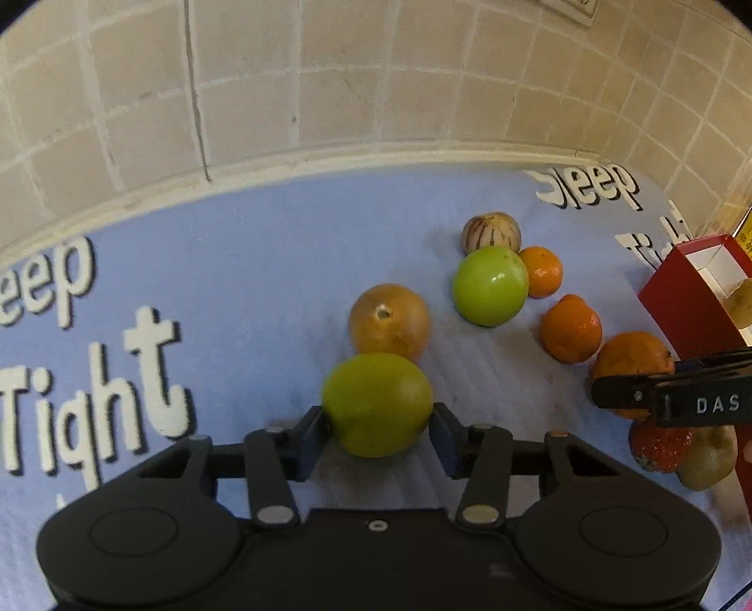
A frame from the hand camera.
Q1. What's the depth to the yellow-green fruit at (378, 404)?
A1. 130 millimetres

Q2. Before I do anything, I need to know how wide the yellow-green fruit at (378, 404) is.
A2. 43 millimetres

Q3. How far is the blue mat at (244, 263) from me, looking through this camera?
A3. 217 millimetres

